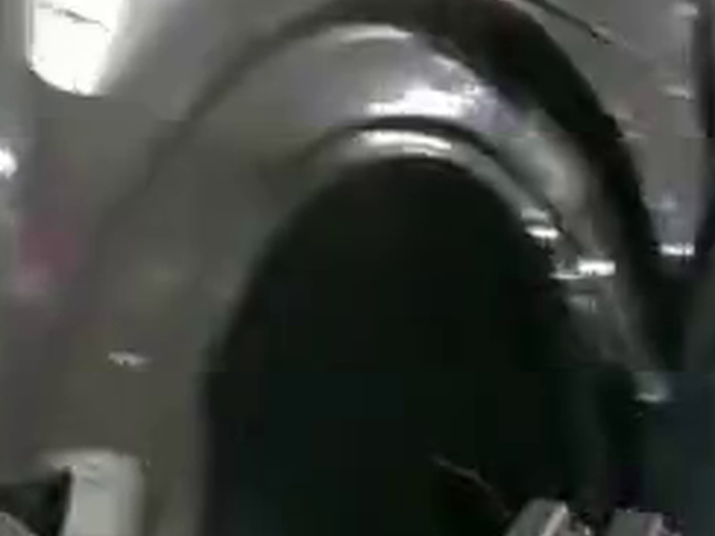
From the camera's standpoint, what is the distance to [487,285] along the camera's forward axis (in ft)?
1.942

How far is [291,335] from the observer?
0.468 meters

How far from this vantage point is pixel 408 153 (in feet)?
1.789

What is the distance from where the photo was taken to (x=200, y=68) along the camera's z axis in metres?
0.421

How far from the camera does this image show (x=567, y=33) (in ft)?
2.095

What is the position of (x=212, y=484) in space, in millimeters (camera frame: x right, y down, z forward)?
(-64, 95, 421)

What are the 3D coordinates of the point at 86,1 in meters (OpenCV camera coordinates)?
(-0.110, -0.108, 0.380)

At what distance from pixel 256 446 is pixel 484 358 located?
0.616 ft

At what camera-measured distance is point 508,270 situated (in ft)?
1.992

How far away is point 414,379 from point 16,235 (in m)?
0.248

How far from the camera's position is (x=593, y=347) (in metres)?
0.664

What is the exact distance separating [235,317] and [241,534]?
0.319 feet

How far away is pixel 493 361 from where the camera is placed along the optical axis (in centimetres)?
59.2

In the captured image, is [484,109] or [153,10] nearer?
[153,10]

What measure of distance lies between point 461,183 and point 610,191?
0.152 meters

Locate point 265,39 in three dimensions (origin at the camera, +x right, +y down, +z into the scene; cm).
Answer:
(-4.4, -10.6, 44.8)

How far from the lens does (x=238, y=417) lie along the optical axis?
43.7cm

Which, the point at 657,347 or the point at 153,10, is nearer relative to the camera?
the point at 153,10

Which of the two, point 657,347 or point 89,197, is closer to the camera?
point 89,197

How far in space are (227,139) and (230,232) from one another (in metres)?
0.043

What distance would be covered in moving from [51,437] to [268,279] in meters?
0.136
